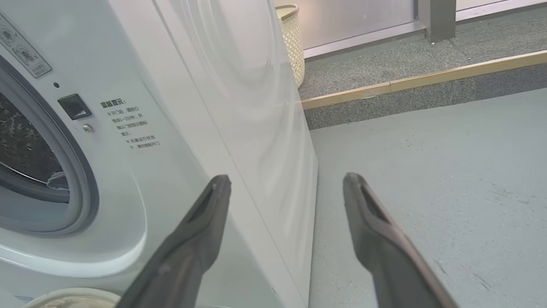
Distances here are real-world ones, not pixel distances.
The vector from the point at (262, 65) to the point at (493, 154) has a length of 25.9 in.
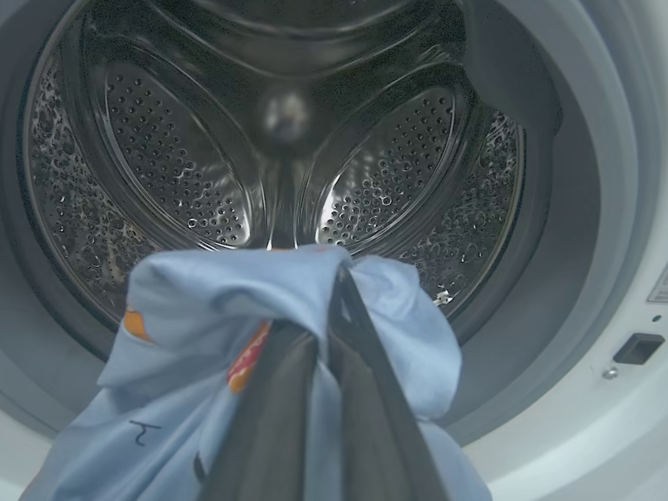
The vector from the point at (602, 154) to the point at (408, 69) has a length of 13.8 in.
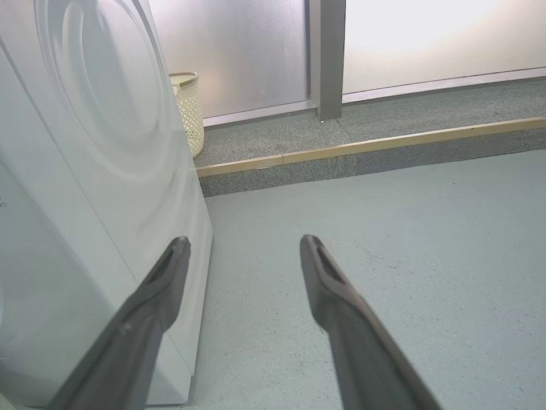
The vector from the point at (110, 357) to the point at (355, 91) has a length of 52.4 in.
